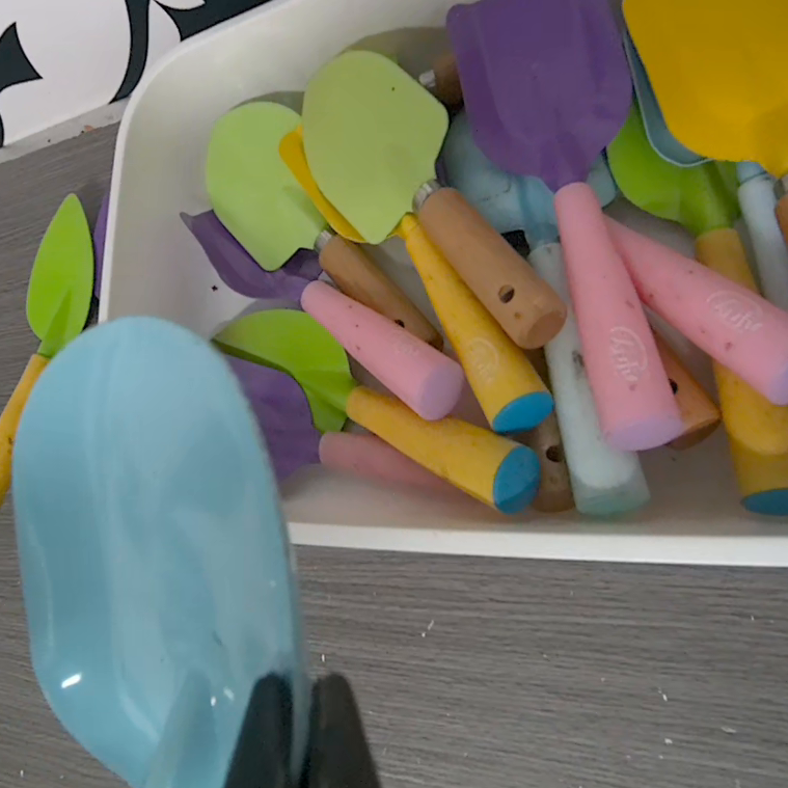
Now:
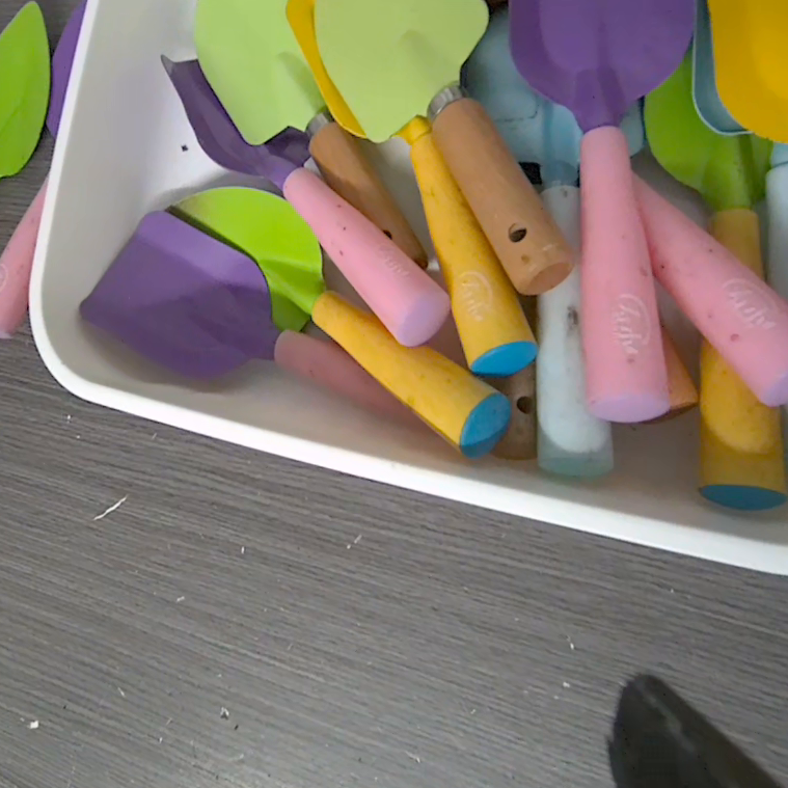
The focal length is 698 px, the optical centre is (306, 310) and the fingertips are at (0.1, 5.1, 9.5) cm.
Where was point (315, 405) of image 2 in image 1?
[364, 497]
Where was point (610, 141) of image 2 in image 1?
[579, 195]
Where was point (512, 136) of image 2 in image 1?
[492, 211]
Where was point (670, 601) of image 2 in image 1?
[753, 630]
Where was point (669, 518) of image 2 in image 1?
[712, 533]
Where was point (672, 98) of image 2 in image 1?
[631, 145]
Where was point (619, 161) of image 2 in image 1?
[590, 211]
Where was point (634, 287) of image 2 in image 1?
[623, 319]
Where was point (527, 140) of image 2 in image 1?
[508, 212]
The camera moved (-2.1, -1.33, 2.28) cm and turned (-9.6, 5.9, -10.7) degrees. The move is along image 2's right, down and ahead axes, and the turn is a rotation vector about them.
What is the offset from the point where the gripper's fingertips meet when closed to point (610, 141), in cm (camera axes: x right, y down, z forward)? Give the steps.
Match in image 1: (579, 195)
Lens distortion: small
Without the rotation = (579, 195) rotated by (9.6, -5.9, 10.7) degrees = (535, 125)
Shift in x = 535 - 610 = -75 px
Pixels from centre = 535 - 306 = 229 px
Depth = (focal length * move right - pixels from centre * move ahead) / shift = (698 * (-2.1) - 229 * 2.28) / (-75) = (-1465.8 - 522.12) / (-75) = -1987.92 / (-75) = 26.5 cm
Right of the camera ≈ 11.6 cm
Down from the camera ≈ -6.0 cm
Offset = (right, down, depth) - fingertips = (11.6, -6.0, 26.5) - (0.1, 5.1, 9.5) = (11.5, -11.1, 17.0) cm
Would closing now pinch that exact spot? no
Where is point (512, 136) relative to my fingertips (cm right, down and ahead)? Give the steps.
Match in image 1: (492, 211)
Lens distortion: small
Without the rotation = (492, 211) rotated by (9.6, -5.9, 10.7) degrees = (448, 123)
Shift in x = 448 - 512 = -64 px
Pixels from centre = 448 - 306 = 142 px
Depth = (focal length * move right - pixels from centre * move ahead) / shift = (698 * (-2.1) - 142 * 2.28) / (-64) = (-1465.8 - 323.76) / (-64) = -1789.56 / (-64) = 28.0 cm
Right of the camera ≈ 8.3 cm
Down from the camera ≈ -6.5 cm
Offset = (right, down, depth) - fingertips = (8.3, -6.5, 28.0) - (0.1, 5.1, 9.5) = (8.2, -11.6, 18.5) cm
Would closing now pinch that exact spot? no
